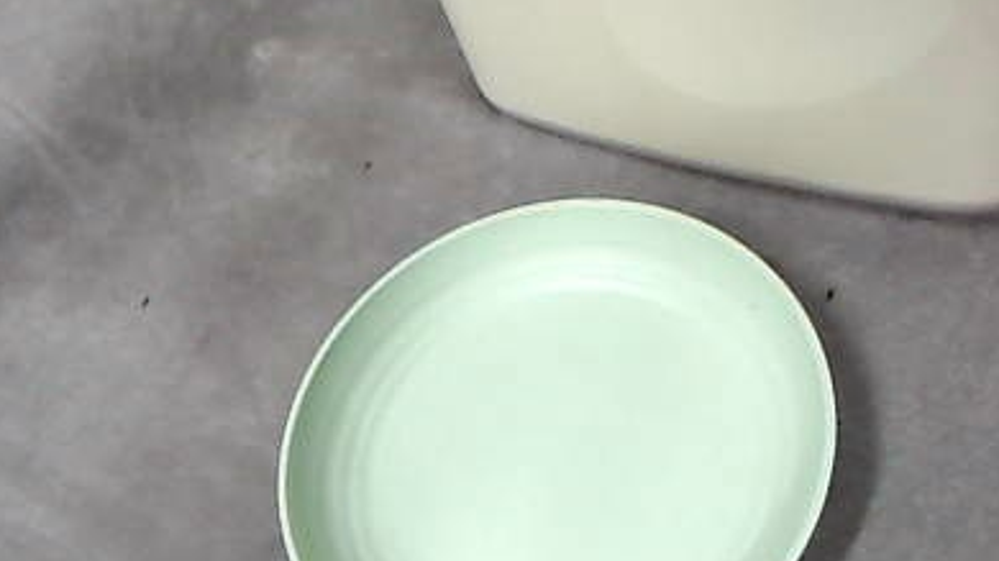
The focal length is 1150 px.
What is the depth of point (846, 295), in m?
0.42
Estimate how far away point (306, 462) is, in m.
0.44
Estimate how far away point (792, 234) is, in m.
0.43
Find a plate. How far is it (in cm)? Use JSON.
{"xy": [562, 454], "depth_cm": 42.5}
